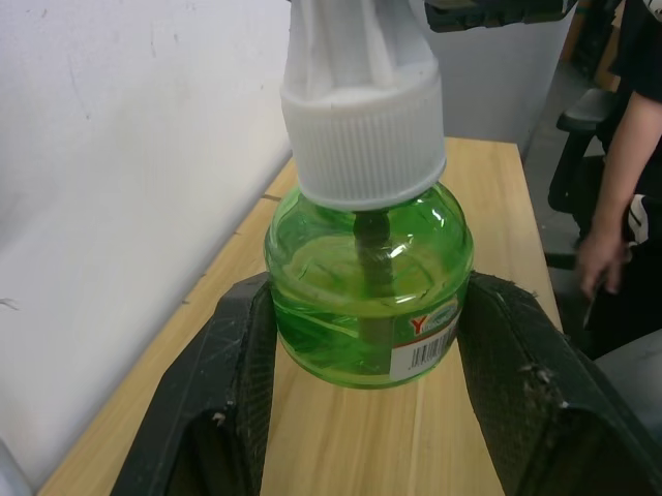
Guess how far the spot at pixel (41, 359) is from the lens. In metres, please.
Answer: 0.216 m.
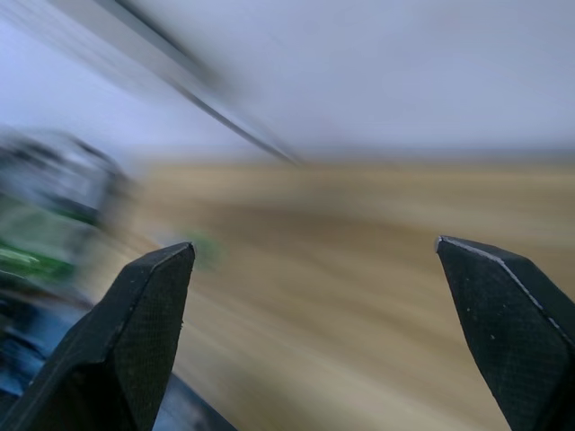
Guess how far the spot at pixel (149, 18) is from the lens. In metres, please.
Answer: 0.235 m.
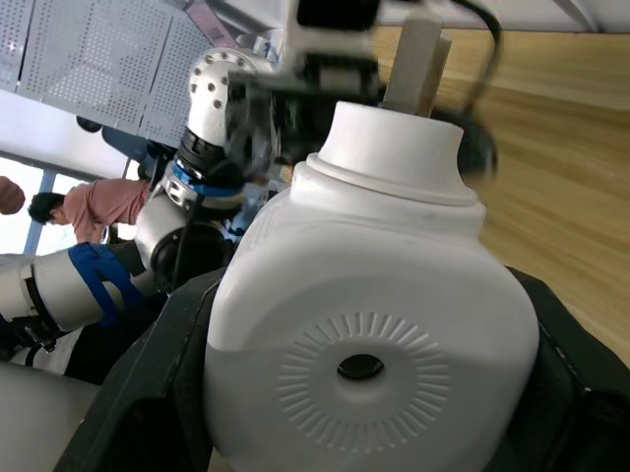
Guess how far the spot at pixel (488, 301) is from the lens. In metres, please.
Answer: 0.062 m.
